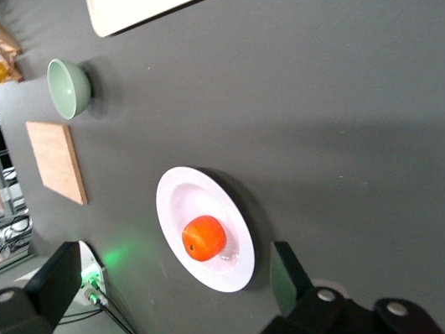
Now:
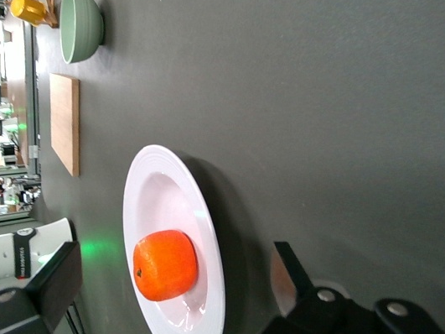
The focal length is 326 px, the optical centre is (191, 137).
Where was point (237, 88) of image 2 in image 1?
[225, 124]
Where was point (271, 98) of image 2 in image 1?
[247, 129]
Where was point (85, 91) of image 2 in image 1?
[79, 134]
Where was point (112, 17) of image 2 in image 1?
[100, 77]
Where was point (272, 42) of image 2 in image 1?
[241, 99]
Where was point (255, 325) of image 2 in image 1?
[268, 250]
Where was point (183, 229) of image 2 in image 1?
[207, 214]
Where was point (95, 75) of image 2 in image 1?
[89, 122]
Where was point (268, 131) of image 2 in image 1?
[250, 146]
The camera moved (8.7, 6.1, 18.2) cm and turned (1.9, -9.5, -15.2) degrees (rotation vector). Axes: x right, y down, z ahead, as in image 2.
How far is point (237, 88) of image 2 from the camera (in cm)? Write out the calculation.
Same point in image 1: (225, 124)
Lens distortion: small
Corrected for the turn = (225, 124) rotated by (-1.9, 9.5, 15.2) degrees = (281, 151)
Shift in y = 151 - 88 = 63 px
Pixels from centre = 151 - 137 = 14 px
Depth = (focal length · move down - pixels from centre · move ahead) / shift = (326 · 6.1 - 14 · 18.2) / 63 = (1988.6 - 254.8) / 63 = 1733.8 / 63 = 27.5 cm
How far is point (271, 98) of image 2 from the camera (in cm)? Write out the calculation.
Same point in image 1: (247, 129)
Lens distortion: small
Corrected for the turn = (247, 129) rotated by (-1.9, 9.5, 15.2) degrees = (303, 163)
Shift in y = 163 - 98 = 65 px
Pixels from centre = 163 - 137 = 26 px
Depth = (focal length · move down - pixels from centre · move ahead) / shift = (326 · 6.1 - 26 · 18.2) / 65 = (1988.6 - 473.2) / 65 = 1515.4 / 65 = 23.3 cm
